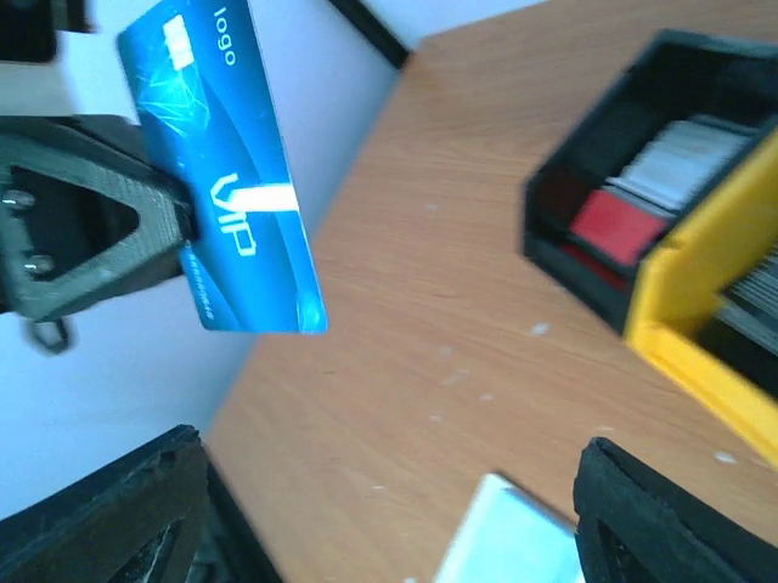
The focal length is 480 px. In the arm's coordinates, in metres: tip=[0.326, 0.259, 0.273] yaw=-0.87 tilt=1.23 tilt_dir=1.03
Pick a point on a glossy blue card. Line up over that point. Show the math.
Glossy blue card: at (224, 181)
Where the gripper would land: (726, 560)
Gap right in the image ≈ -0.022 m
Gap up in the image ≈ 0.063 m
Image right, in the arm's axes = (cos(yaw), sin(yaw)) = (cos(-0.87), sin(-0.87)) = (0.645, -0.764)
Image up, in the arm's axes = (-sin(yaw), cos(yaw)) = (0.764, 0.645)
Move = gap right * image right + gap up * image up = -0.022 * (0.645, -0.764) + 0.063 * (0.764, 0.645) = (0.034, 0.057) m
Goal = tip + move = (0.326, 0.259) + (0.034, 0.057) = (0.360, 0.316) m
Distance to move = sqrt(0.034^2 + 0.057^2) = 0.066 m
Lined up to begin with (within 0.02 m)? 0.066 >= 0.02, so no
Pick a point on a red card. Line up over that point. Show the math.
Red card: at (609, 221)
Where the gripper would land: (726, 560)
Gap right in the image ≈ 0.008 m (as if seen from straight overhead; perspective puts the point's pixel left of the landing spot)
Gap up in the image ≈ 0.219 m
Image right, in the arm's axes = (cos(yaw), sin(yaw)) = (cos(-0.87), sin(-0.87)) = (0.645, -0.764)
Image up, in the arm's axes = (-sin(yaw), cos(yaw)) = (0.764, 0.645)
Move = gap right * image right + gap up * image up = 0.008 * (0.645, -0.764) + 0.219 * (0.764, 0.645) = (0.172, 0.135) m
Goal = tip + move = (0.326, 0.259) + (0.172, 0.135) = (0.498, 0.394) m
Distance to move = sqrt(0.172^2 + 0.135^2) = 0.219 m
Lined up to begin with (within 0.02 m)? 0.219 >= 0.02, so no
